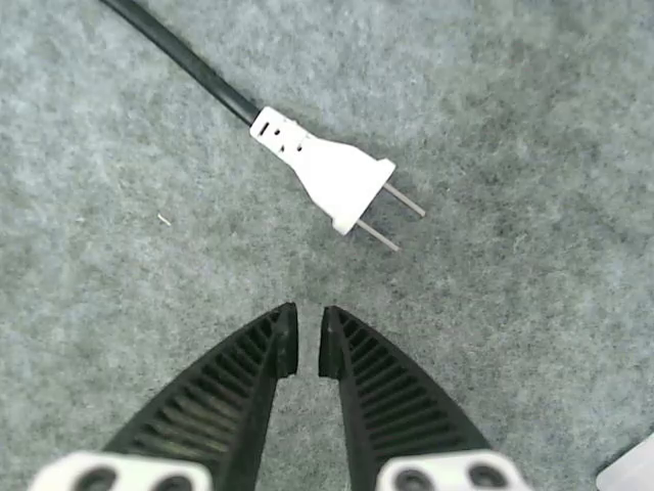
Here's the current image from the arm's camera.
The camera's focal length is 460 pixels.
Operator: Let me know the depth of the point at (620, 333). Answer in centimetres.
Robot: 15.1
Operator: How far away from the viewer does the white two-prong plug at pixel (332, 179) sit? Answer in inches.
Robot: 5.0
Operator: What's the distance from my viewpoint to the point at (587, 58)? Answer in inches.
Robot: 5.4
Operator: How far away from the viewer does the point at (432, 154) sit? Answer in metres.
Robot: 0.139
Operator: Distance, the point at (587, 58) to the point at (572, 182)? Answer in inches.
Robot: 1.4
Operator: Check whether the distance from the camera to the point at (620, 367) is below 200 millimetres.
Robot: yep
